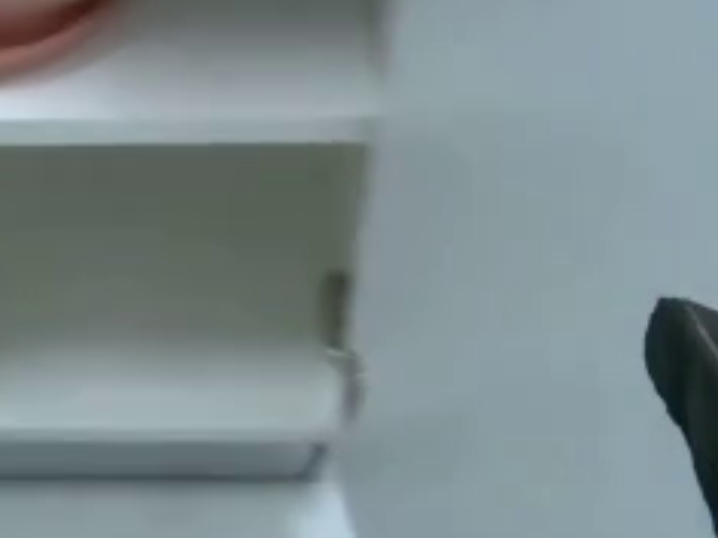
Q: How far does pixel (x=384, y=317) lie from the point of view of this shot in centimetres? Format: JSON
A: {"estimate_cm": 56.0}
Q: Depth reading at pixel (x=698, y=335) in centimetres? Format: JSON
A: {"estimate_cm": 12.0}
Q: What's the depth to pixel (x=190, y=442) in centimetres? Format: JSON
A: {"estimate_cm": 70.2}
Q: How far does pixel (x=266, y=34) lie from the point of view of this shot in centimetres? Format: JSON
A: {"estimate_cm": 55.8}
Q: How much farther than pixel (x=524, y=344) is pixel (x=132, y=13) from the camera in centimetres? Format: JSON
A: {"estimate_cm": 18.4}
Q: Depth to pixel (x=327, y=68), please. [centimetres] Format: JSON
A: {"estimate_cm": 54.2}
